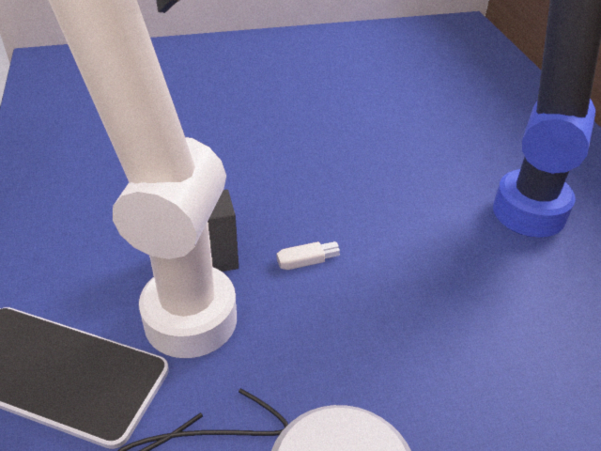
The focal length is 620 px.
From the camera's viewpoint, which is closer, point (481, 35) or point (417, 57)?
point (417, 57)

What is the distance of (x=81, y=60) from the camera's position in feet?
1.088

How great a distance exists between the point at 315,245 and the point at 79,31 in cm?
29.2

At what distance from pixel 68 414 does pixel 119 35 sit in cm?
26.3

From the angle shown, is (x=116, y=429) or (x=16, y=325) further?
(x=16, y=325)

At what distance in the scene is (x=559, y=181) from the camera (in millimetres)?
557

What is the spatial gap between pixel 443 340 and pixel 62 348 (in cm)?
29.6

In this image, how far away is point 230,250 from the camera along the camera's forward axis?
52.9 centimetres

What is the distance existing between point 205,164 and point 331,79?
0.431m

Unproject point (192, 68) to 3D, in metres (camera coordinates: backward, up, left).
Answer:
(-0.812, 0.206, 0.141)

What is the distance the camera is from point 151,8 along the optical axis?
0.849 meters

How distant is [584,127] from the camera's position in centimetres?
50.9

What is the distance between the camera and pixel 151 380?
45.2cm

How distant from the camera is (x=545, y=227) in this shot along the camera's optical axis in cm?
57.3

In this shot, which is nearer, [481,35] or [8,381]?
[8,381]

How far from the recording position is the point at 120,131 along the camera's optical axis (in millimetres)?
356

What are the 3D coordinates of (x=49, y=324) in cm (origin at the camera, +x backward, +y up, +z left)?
(-48.8, -7.8, 19.8)
